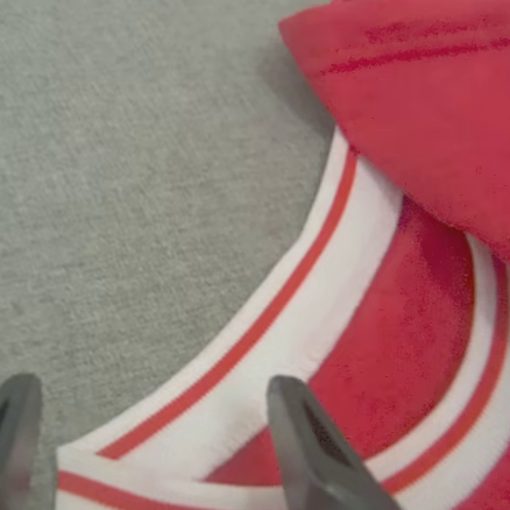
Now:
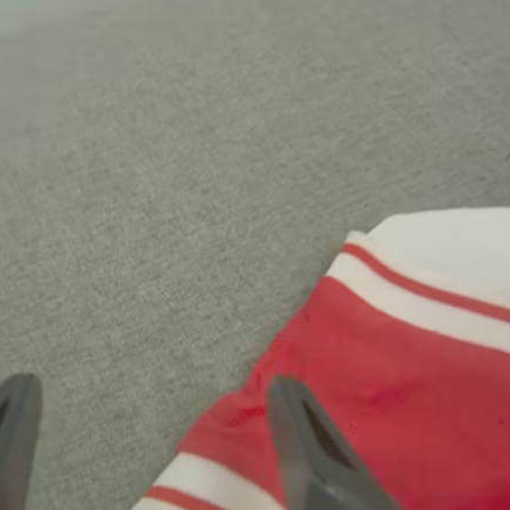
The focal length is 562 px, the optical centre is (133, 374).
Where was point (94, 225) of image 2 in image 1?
out of view
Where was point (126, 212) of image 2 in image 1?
out of view
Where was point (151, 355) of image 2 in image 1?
out of view
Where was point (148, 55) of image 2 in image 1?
out of view
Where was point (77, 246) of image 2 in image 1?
out of view
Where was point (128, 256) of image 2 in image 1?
out of view
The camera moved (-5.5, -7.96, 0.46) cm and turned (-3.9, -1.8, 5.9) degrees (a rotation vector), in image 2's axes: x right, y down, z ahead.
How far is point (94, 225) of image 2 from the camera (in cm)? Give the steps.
Same point in image 1: out of view, so can't triangulate
Estimated depth ≈ 16.9 cm
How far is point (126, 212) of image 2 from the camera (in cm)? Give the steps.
Same point in image 1: out of view, so can't triangulate
Estimated depth ≈ 17.1 cm
